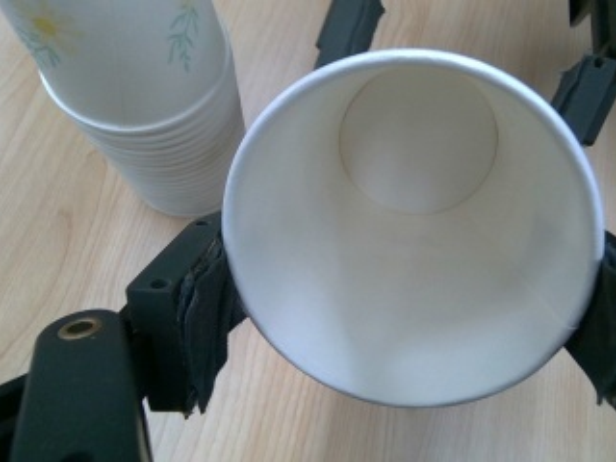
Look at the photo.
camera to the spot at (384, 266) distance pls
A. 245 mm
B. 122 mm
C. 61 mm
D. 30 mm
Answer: B
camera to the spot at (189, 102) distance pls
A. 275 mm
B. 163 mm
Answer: B
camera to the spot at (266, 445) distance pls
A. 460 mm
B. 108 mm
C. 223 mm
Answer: C
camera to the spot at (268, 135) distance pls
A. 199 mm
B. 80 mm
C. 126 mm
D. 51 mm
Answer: B
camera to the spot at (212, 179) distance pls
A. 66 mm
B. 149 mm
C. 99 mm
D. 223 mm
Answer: D
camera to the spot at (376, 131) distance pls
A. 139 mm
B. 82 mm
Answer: A
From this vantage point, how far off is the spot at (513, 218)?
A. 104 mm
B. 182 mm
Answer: A
